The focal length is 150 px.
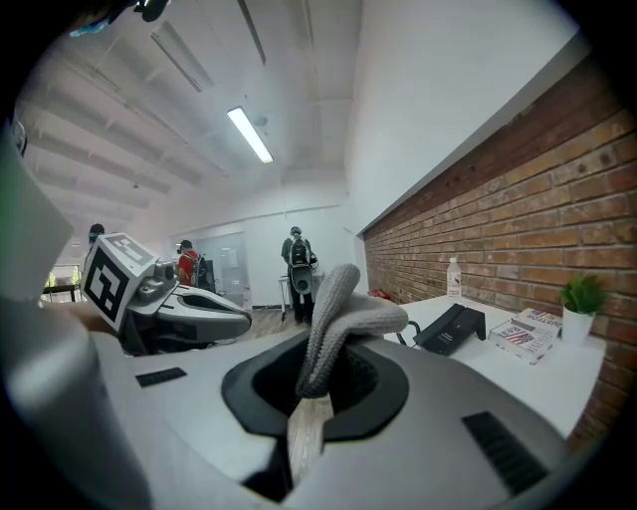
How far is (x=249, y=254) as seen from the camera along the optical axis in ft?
11.07

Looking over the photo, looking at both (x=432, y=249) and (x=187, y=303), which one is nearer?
(x=187, y=303)

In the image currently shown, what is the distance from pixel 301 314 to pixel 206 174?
157.09 inches

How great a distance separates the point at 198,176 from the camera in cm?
298.7

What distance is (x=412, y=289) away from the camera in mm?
1208

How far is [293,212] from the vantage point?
10.870 ft

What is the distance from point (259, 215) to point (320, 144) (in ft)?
6.73

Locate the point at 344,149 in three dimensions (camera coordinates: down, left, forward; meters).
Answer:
(-2.208, -0.512, 2.791)

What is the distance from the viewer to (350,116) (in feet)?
5.91

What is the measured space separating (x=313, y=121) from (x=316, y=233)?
84.77 inches

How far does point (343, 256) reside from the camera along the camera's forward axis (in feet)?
10.53

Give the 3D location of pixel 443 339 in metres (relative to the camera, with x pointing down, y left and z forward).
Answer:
(0.233, -0.336, 0.311)

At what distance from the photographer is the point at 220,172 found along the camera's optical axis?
300.1cm

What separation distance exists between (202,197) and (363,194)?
413.7 centimetres

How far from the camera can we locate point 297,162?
3.14m

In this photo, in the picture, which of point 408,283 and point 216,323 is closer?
point 216,323

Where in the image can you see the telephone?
(450,328)

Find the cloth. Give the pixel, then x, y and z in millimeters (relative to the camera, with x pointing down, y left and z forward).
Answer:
(343,318), at (39, -14, 87)
